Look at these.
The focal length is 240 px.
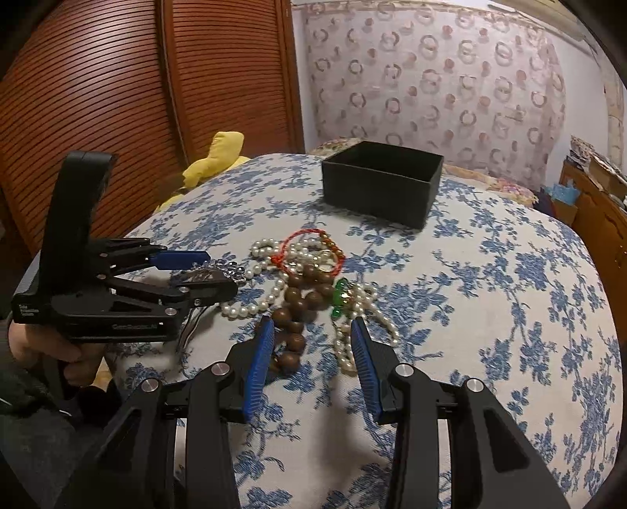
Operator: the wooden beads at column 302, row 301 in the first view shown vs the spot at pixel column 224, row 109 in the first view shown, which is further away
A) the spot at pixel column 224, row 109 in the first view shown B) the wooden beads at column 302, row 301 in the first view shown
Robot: A
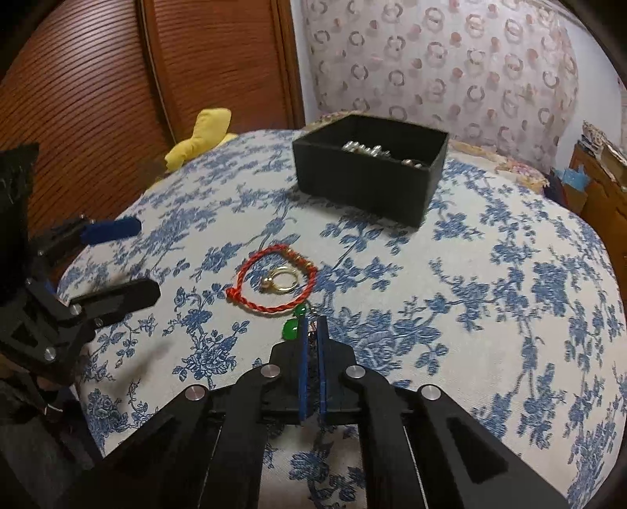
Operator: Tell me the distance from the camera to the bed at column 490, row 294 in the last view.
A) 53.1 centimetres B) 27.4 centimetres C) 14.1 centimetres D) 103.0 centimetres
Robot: C
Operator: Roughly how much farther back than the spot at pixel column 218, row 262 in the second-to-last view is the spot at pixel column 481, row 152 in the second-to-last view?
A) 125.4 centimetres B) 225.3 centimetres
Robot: A
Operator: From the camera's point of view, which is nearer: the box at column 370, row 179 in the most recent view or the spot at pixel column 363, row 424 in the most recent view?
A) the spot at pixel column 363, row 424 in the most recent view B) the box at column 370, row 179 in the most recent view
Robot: A
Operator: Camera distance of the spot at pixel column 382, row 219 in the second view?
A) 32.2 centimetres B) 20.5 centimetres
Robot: B
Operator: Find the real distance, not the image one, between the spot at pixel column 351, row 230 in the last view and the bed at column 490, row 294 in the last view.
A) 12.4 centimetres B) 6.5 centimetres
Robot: A
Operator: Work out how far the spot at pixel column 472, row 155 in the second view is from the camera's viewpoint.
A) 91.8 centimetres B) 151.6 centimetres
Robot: A
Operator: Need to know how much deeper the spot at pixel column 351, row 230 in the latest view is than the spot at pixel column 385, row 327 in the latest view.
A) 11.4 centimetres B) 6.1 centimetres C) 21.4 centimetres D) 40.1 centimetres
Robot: B
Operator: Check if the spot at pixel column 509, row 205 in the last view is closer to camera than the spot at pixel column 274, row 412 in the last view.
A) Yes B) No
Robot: B
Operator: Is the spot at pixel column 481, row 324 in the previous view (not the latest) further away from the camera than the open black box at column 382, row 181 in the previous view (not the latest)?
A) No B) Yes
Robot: A
